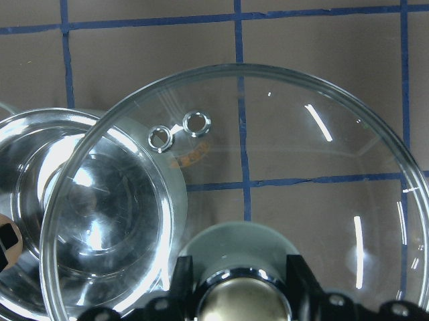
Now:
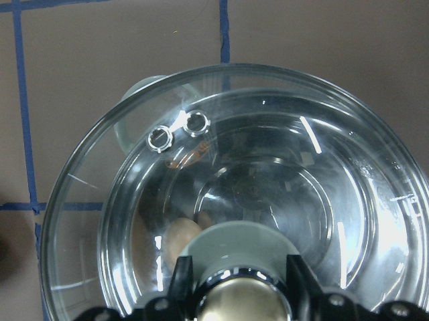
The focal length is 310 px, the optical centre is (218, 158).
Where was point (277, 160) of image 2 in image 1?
hidden
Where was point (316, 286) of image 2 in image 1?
on the gripper
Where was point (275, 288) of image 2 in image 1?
moved
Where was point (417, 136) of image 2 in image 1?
[209, 139]
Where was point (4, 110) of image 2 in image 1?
out of view
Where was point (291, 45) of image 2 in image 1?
[118, 74]
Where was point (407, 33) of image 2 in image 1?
[198, 67]
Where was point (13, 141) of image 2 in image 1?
out of view
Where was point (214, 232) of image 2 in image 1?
moved
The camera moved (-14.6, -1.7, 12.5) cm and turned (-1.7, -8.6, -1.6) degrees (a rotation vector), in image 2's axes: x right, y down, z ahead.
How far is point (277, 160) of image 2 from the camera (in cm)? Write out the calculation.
In image 1: hidden, so can't triangulate
Depth ≈ 23.3 cm
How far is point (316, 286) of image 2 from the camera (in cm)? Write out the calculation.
In image 1: it moves with the camera, so can't triangulate
Depth ≈ 11.8 cm
